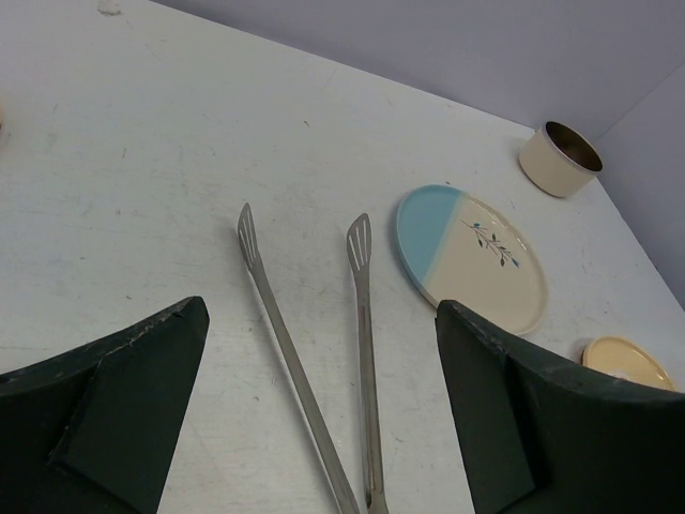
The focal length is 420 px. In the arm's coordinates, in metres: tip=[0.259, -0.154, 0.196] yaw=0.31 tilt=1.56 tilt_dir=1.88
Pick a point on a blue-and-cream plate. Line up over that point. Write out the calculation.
Blue-and-cream plate: pixel (462, 254)
Spot straight below the gripper: (214, 443)
Offset right in the picture ≈ 0.240 m
Offset up in the picture ≈ 0.233 m
Picture right, in the arm's axes = (cos(yaw), sin(yaw)) = (cos(0.31), sin(0.31)) = (0.952, 0.305)
Picture up, in the arm's axes = (-sin(yaw), cos(yaw)) = (-0.305, 0.952)
Move = offset right × picture right + offset up × picture up = 0.240 × (0.952, 0.305) + 0.233 × (-0.305, 0.952) = (0.157, 0.295) m
Goal = tip + move = (0.259, -0.154) + (0.157, 0.295) = (0.416, 0.141) m
Distance to move = √(0.157² + 0.295²) = 0.334 m
Lined up already (within 0.02 m)? 0.334 ≥ 0.02, so no
